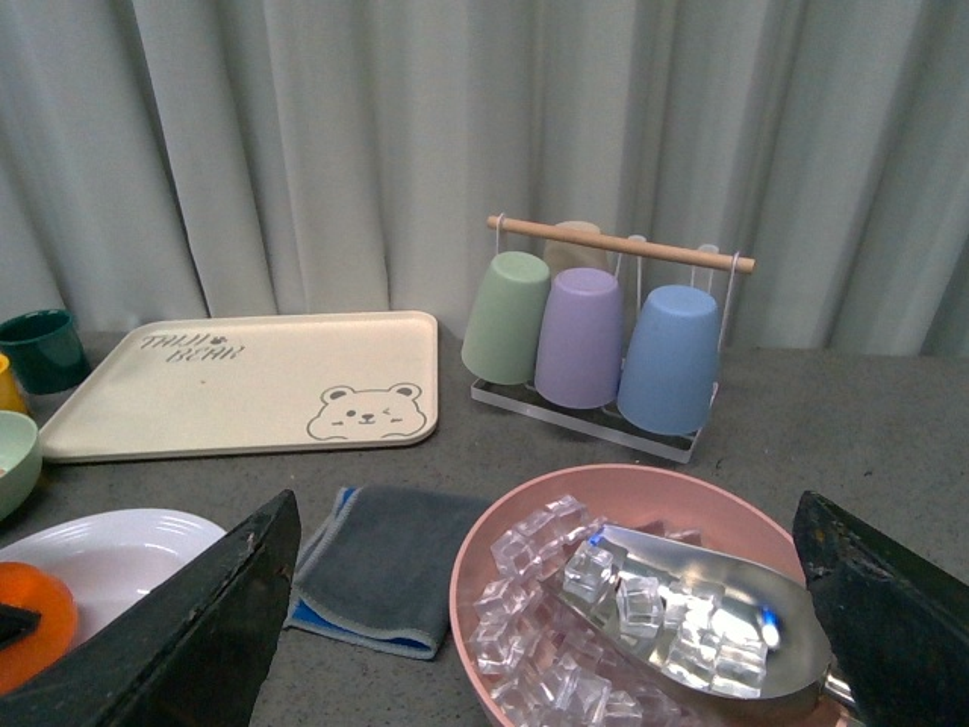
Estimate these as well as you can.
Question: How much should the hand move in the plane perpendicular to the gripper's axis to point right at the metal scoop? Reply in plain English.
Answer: For a straight-on approach to the metal scoop, shift the end effector 131 mm to the right and 184 mm down.

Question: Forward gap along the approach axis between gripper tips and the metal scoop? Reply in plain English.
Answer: Depth-wise, along the approach, the metal scoop lies in front of the fingers by 136 mm.

